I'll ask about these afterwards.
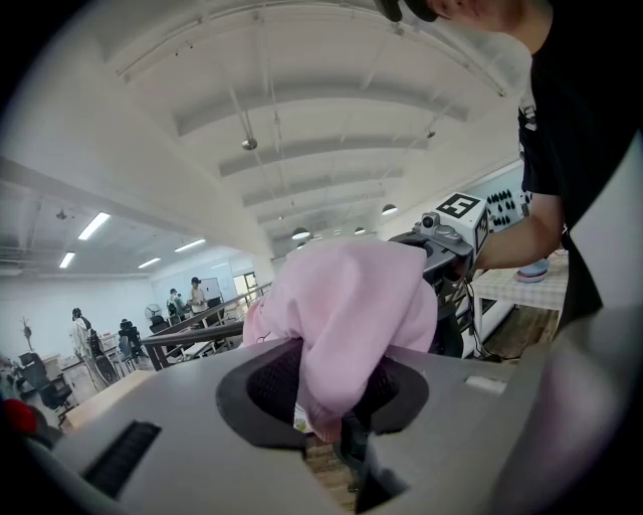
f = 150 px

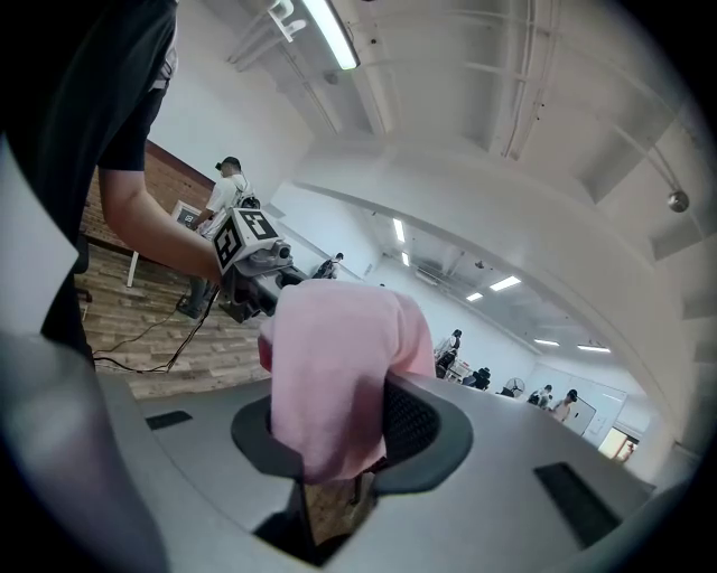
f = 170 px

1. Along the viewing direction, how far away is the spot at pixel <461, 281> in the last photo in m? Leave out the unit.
5.17
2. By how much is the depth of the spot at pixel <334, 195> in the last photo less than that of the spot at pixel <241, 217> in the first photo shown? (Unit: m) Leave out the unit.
2.10
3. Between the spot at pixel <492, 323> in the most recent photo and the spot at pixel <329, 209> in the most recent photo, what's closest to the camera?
spot at pixel <329, 209> in the most recent photo
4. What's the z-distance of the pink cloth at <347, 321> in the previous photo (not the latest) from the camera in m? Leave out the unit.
0.08
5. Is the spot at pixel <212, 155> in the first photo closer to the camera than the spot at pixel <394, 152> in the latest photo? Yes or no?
no
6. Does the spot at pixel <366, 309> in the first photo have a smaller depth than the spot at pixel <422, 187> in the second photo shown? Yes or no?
yes
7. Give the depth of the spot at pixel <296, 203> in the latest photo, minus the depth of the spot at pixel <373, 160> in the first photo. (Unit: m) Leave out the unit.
-1.03
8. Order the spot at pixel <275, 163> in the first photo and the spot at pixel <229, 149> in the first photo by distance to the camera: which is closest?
spot at pixel <229, 149> in the first photo
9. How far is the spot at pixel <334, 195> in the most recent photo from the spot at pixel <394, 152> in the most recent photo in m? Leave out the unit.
1.00
